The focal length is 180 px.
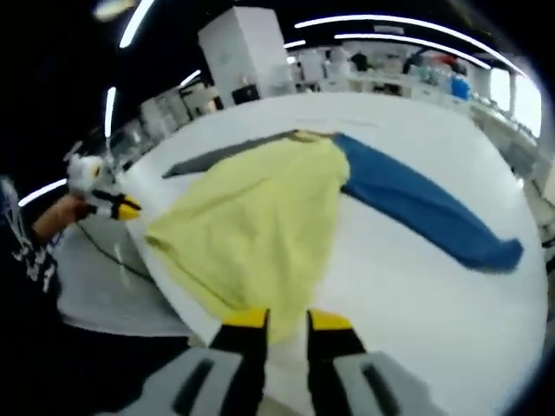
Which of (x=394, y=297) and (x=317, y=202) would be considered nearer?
(x=394, y=297)

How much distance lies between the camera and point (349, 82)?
1.73 metres

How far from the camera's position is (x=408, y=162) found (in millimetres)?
265

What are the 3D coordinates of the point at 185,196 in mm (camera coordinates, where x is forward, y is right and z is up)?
(367, -224, 64)

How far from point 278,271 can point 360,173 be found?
7.84 inches

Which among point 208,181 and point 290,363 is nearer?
point 290,363

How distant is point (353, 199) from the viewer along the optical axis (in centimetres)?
23.7

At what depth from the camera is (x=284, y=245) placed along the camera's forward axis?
210 millimetres

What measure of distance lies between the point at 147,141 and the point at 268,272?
5998mm

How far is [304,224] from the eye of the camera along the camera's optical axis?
224 millimetres

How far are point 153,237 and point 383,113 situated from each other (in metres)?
0.74

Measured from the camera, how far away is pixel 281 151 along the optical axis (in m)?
0.38

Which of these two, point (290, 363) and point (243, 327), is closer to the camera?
point (243, 327)

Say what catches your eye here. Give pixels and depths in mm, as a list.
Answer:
- blue sleeve (425, 208): 192 mm

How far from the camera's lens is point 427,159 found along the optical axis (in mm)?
260

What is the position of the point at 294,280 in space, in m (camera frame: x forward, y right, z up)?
(0.178, 0.010, -0.057)

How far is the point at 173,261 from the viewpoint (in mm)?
244

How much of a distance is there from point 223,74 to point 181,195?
322.0 centimetres
